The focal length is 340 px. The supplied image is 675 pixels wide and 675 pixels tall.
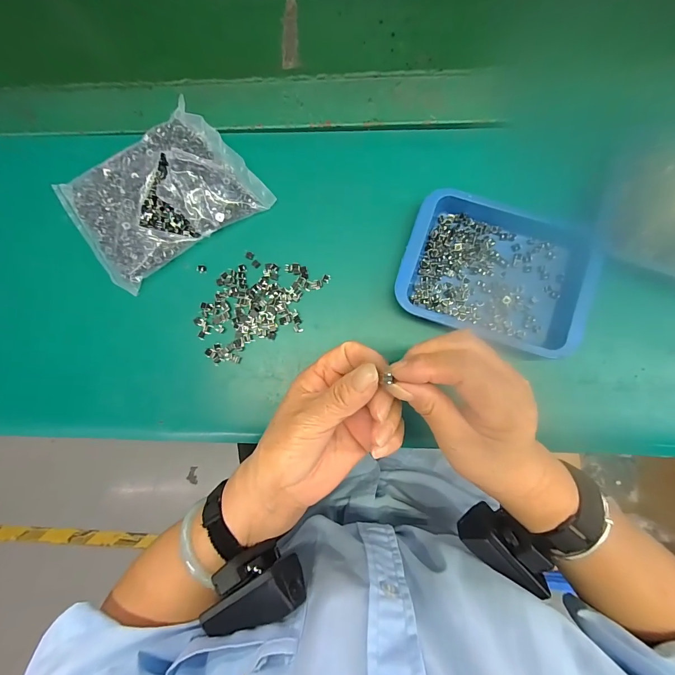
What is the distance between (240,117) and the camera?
1.110ft

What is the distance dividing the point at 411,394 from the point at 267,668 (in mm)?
169

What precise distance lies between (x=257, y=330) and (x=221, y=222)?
0.110 metres

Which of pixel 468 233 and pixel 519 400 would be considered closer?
pixel 519 400

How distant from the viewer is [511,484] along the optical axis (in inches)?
8.18

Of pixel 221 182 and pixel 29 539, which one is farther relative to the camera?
pixel 29 539

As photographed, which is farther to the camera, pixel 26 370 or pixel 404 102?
pixel 26 370

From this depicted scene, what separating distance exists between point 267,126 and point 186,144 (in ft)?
0.258

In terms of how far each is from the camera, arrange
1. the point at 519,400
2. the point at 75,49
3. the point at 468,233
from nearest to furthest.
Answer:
the point at 519,400 → the point at 468,233 → the point at 75,49

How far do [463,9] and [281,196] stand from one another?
273mm

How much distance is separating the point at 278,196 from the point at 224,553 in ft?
0.989

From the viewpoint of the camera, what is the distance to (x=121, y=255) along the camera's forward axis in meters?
0.315

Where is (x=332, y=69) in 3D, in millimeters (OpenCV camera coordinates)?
(-5, -275, 347)

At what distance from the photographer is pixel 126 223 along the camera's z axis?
31.4 cm

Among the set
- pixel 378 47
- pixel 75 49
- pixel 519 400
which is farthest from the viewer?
pixel 75 49

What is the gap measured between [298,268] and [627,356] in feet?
0.989

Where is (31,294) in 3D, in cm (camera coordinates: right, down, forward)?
(-89.7, -12.7, 99.2)

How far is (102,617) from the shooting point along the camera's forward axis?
0.228 m

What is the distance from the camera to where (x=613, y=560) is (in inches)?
9.50

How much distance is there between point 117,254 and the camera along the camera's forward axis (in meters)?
0.315

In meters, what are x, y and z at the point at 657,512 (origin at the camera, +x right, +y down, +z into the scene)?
(0.806, 0.442, 0.853)

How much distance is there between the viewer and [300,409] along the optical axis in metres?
0.217

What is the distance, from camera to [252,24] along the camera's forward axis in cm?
54.3
